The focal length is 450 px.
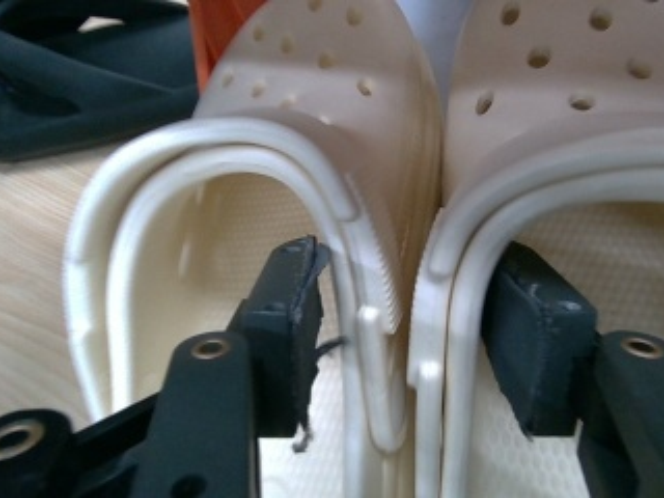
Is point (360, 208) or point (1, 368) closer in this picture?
point (360, 208)

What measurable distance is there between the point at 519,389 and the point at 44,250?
29.0 cm

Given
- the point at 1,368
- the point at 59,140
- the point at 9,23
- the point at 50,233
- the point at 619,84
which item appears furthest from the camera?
the point at 9,23

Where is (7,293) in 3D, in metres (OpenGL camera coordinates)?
(-0.187, -0.026, -0.271)

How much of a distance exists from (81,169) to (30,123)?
0.06 metres

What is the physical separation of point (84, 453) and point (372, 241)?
0.06 meters

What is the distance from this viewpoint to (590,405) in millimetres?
68

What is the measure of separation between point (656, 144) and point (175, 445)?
77mm

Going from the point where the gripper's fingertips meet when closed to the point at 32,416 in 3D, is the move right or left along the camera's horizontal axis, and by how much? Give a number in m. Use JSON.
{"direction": "left", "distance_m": 0.057}

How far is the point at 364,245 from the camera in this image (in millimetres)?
86

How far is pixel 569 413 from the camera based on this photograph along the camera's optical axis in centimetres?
7.3

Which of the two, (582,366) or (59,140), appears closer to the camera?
(582,366)

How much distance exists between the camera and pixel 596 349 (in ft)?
0.22

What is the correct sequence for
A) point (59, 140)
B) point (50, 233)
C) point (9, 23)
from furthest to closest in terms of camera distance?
point (9, 23)
point (59, 140)
point (50, 233)

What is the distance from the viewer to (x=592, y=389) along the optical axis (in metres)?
0.07

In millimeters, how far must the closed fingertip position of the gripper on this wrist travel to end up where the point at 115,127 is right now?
251

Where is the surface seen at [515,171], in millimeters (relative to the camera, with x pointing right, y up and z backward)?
(29, 12, -69)

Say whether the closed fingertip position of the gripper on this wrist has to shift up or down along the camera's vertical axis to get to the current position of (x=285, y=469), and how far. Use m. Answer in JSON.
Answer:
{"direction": "down", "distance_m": 0.074}

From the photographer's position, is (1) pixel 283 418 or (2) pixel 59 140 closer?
(1) pixel 283 418

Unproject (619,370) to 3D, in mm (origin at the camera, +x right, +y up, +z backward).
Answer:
(41, -17, -61)

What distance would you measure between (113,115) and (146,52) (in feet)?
0.24

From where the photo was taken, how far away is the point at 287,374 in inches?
2.89

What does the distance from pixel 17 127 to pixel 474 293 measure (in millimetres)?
360

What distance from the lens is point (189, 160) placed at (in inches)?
3.75

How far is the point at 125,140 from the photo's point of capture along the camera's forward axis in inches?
12.15

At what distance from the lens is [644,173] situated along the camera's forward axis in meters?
0.07

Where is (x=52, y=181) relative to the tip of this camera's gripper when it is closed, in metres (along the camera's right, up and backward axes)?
(-0.202, 0.054, -0.201)
